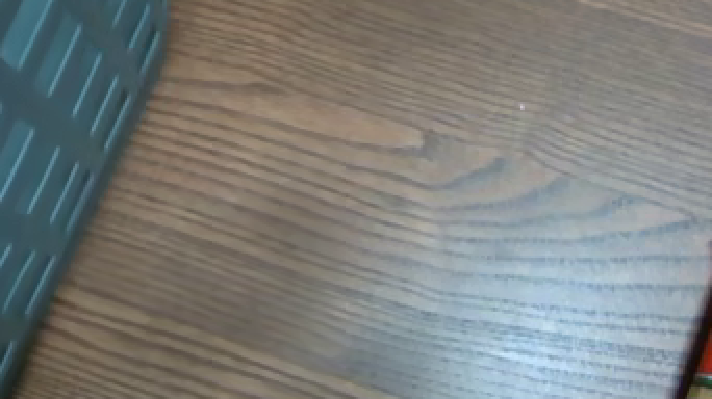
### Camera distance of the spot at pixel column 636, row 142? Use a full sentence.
Along the camera's viewing axis, the spot at pixel column 636, row 142 is 0.327 meters out.

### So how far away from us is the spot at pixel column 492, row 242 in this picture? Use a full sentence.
From the look of it, the spot at pixel column 492, row 242 is 0.317 meters from the camera.

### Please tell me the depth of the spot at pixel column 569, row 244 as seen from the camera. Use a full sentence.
In this image, the depth of the spot at pixel column 569, row 244 is roughly 0.316 meters.

